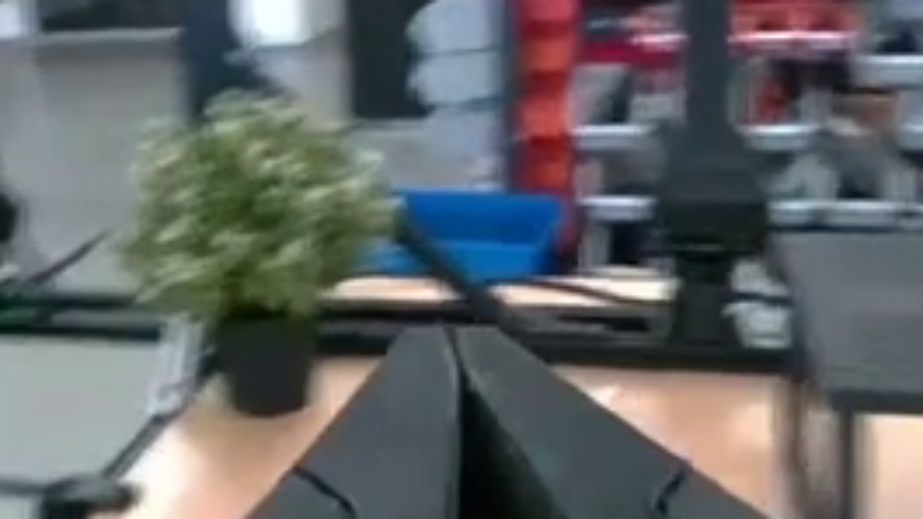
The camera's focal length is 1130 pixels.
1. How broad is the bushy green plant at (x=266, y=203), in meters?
0.164 meters
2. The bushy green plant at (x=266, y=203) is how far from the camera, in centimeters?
71.0 centimeters
